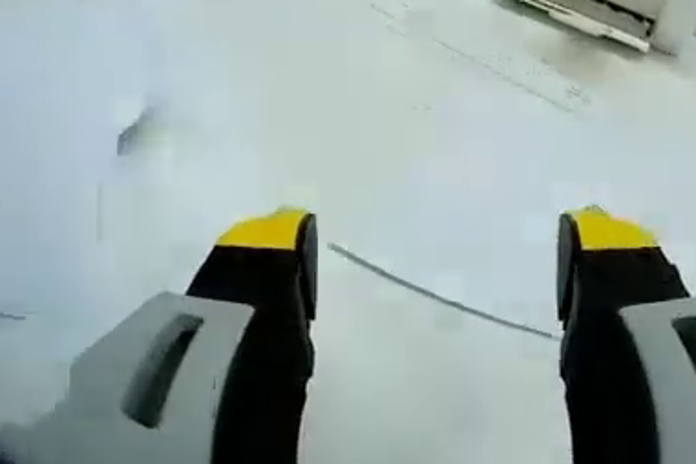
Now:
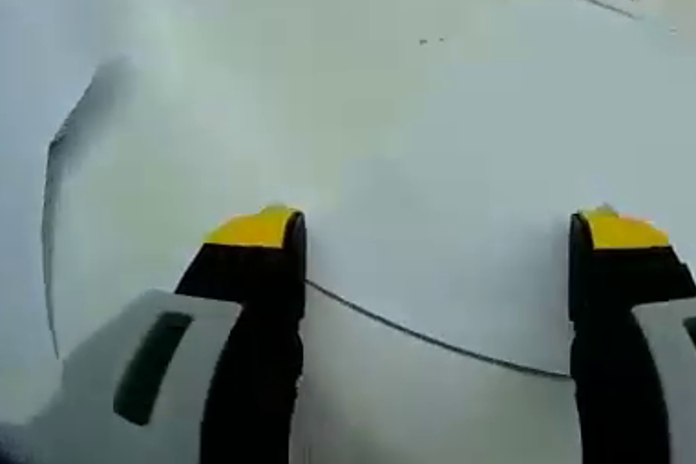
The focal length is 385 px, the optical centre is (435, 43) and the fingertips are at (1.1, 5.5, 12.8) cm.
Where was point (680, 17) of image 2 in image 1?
[621, 117]
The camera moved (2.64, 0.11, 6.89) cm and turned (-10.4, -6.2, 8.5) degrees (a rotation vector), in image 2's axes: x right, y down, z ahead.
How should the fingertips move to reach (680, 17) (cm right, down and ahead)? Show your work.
Same point in image 1: (621, 117)
Lens distortion: too large to triangulate
Estimated depth ≈ 24.0 cm
Right of the camera ≈ 17.9 cm
Down from the camera ≈ -1.9 cm
Offset = (right, down, depth) - fingertips = (17.9, -1.9, 24.0) - (1.1, 5.5, 12.8) = (16.8, -7.4, 11.2) cm
Between the fingers? no
